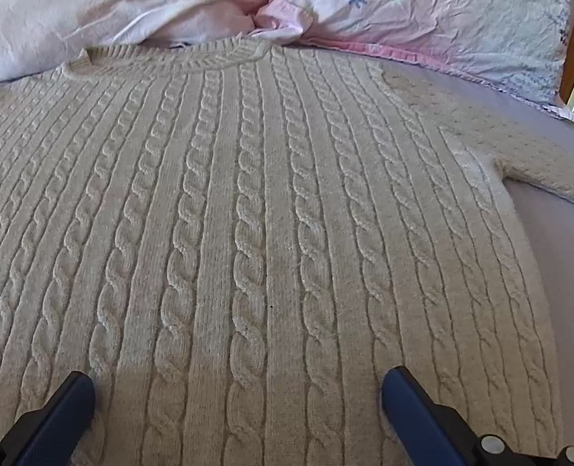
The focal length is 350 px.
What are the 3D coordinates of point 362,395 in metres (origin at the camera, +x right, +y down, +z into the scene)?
(0.027, 0.053, 0.104)

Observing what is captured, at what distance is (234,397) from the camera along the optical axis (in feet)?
0.327

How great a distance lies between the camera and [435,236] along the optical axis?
0.156 m

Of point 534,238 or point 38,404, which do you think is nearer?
point 38,404

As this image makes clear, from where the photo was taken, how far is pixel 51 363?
0.096 metres

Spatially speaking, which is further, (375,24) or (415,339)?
(375,24)

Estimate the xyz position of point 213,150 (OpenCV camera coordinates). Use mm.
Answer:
(-38, -45, 180)

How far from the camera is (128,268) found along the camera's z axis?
126 mm

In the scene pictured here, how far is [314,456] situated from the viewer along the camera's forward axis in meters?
0.089

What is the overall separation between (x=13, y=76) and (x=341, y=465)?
0.497m

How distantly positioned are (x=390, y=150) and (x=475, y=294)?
9.9 cm

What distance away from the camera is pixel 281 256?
0.138m

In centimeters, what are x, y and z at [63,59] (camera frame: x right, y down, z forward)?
(-24.6, -21.4, 30.3)

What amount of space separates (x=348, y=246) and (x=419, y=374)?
6.0 centimetres

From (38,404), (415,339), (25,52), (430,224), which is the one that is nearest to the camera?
(38,404)

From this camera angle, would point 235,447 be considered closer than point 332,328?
Yes

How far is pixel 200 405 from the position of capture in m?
0.096

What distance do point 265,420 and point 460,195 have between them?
15.8 cm

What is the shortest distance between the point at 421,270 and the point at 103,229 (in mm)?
140

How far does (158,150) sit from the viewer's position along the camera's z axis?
17.6cm

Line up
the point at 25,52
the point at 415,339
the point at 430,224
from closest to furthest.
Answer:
1. the point at 415,339
2. the point at 430,224
3. the point at 25,52

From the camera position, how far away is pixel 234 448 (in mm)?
89

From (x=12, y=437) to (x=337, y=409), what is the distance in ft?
0.315
